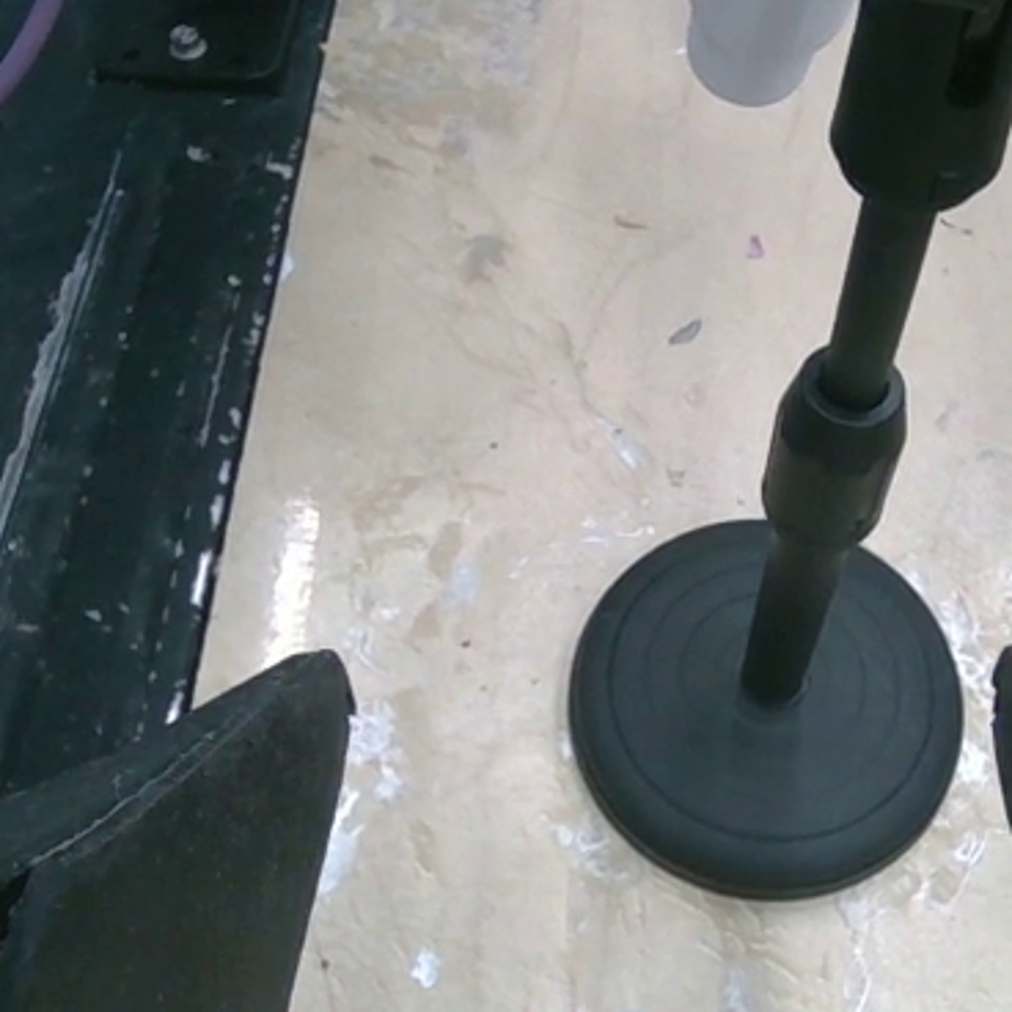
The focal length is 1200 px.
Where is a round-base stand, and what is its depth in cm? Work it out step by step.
Location: (771, 804)
Edges: (575, 659), (955, 769)
Apparent span = sqrt((955 - 575)**2 + (769 - 659)**2) = 396 px
True span ~ 10.8 cm
Depth = focal length * true span / apparent span = 1200 * 10.8 / 396 = 32.7 cm
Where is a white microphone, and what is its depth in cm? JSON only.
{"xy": [779, 6], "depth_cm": 19.8}
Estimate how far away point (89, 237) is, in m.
0.41
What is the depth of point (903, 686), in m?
0.33
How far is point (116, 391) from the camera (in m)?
0.38
